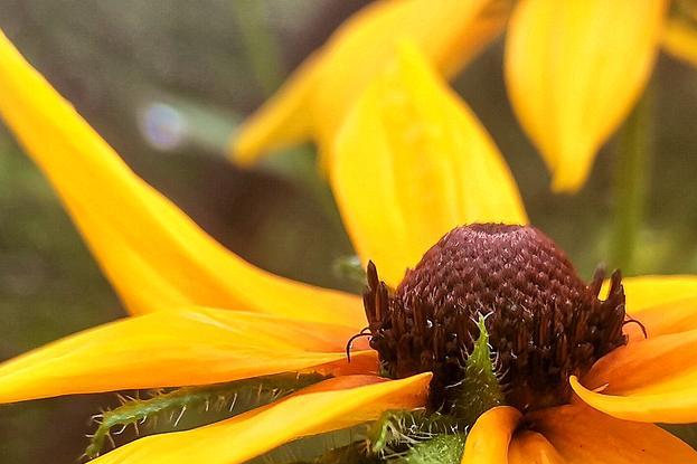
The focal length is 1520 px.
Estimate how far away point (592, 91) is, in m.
0.131
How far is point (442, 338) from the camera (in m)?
0.093
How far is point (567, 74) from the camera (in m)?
0.132
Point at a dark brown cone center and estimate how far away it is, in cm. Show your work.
Location: (510, 312)
Endpoints: (366, 308), (625, 320)
Span in the image = sqrt((625 - 366)^2 + (320 - 308)^2) = 259 px
Real span ≈ 1.6 cm
Distance = focal length * real span / span in the image = 1520 * 1.6 / 259 = 9.4 cm
